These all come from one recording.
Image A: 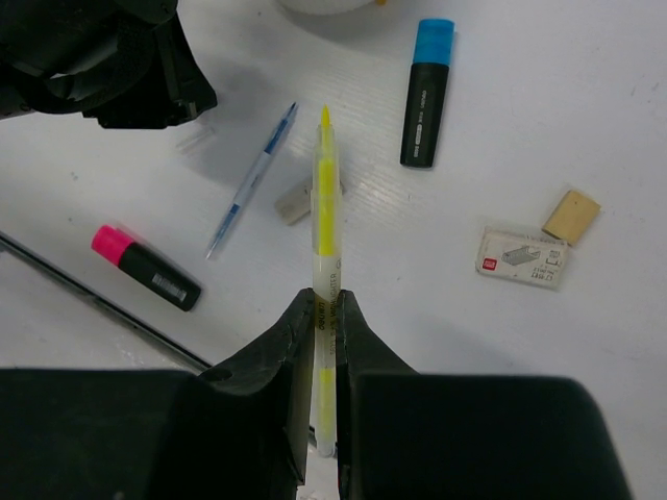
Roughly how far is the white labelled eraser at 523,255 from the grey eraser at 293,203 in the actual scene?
~17.0 cm
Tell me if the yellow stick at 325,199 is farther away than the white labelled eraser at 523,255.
no
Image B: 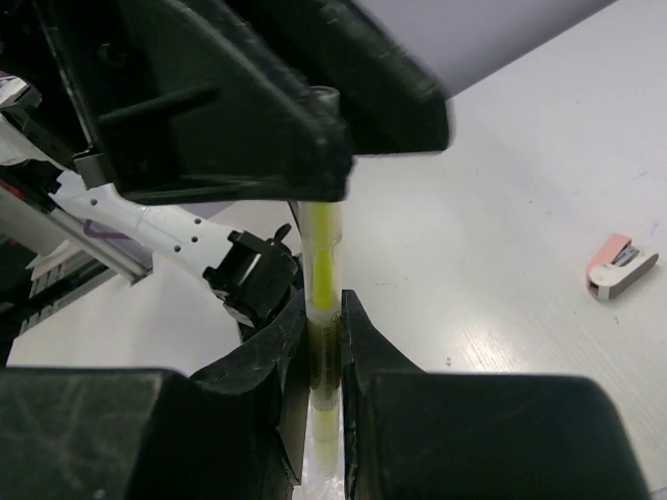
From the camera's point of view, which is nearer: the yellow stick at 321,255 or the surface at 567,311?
the yellow stick at 321,255
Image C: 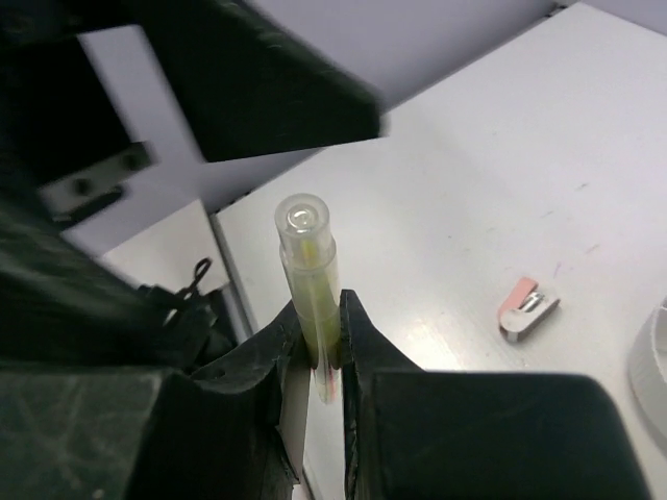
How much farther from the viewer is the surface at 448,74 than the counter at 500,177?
~21.2 cm
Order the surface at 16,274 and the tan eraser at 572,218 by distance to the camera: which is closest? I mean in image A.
the tan eraser at 572,218
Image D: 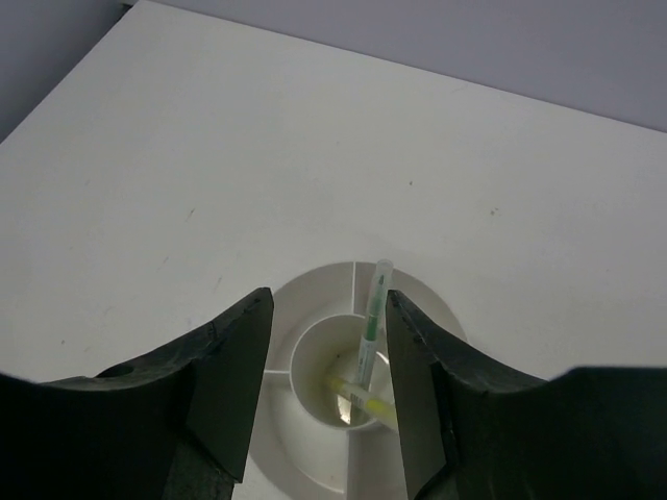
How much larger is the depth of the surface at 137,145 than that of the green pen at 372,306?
~24.1 cm
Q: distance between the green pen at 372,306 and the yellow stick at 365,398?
~4.9 cm
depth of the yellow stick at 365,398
~21.7 cm
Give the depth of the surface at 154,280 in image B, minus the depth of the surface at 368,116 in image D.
25.9 cm
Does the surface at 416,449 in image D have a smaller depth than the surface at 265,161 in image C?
yes
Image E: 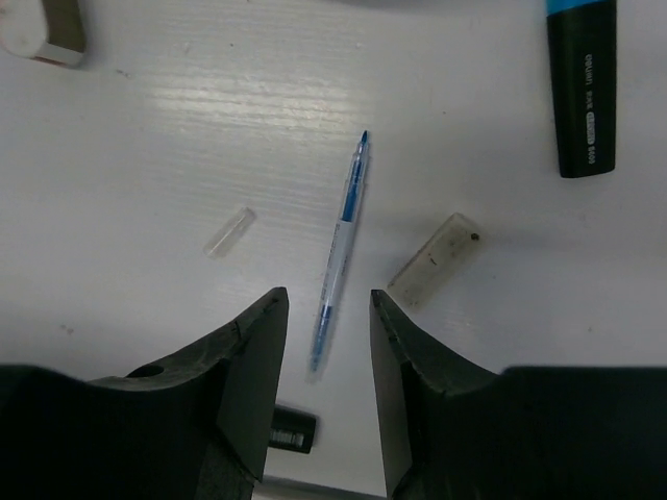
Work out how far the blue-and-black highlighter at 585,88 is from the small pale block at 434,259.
~10.2 cm
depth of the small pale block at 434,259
~20.8 cm
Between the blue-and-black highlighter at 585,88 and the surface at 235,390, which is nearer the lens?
the surface at 235,390
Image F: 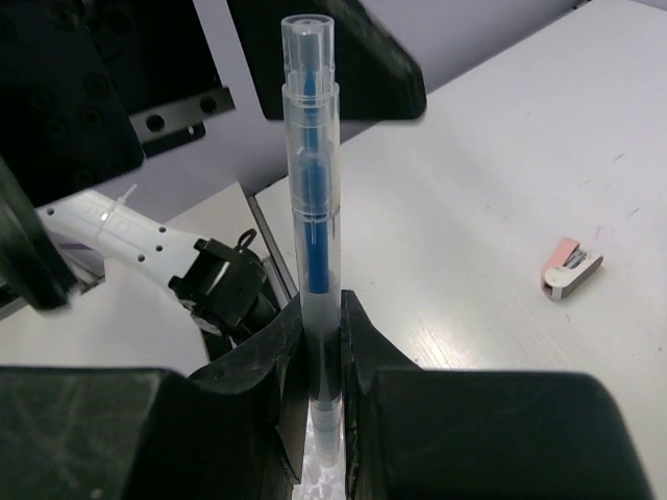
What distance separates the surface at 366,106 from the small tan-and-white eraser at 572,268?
~39.4 cm
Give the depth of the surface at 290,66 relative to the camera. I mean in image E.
~20.2 cm
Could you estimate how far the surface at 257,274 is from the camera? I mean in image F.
~43.3 cm
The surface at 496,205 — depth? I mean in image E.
~20.7 cm
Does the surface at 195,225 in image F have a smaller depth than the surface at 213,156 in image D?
no
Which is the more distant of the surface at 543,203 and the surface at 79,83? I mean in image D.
the surface at 79,83
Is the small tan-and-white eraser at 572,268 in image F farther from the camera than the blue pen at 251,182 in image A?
yes
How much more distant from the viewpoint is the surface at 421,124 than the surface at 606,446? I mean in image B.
~5.5 cm
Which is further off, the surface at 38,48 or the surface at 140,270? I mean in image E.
the surface at 140,270
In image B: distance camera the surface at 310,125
~7.0 cm
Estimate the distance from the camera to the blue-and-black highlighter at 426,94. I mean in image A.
~29.0 cm
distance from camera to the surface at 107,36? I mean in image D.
~57.0 cm
